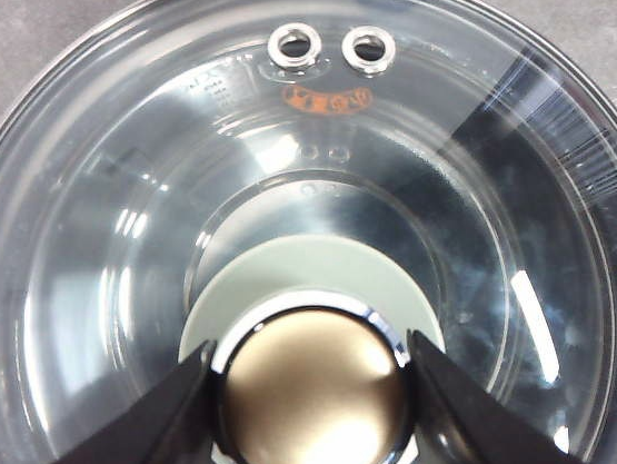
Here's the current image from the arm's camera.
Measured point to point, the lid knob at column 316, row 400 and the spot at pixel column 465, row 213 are 0.16 metres apart.
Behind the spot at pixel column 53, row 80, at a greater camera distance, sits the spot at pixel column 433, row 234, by 0.09 metres.
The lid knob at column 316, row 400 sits 0.09 metres from the camera.
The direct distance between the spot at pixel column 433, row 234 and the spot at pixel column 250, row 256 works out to 0.15 metres.
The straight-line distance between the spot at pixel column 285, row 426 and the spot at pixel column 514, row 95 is 0.14 metres.
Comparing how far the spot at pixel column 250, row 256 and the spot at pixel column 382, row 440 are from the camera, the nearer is the spot at pixel column 382, row 440.
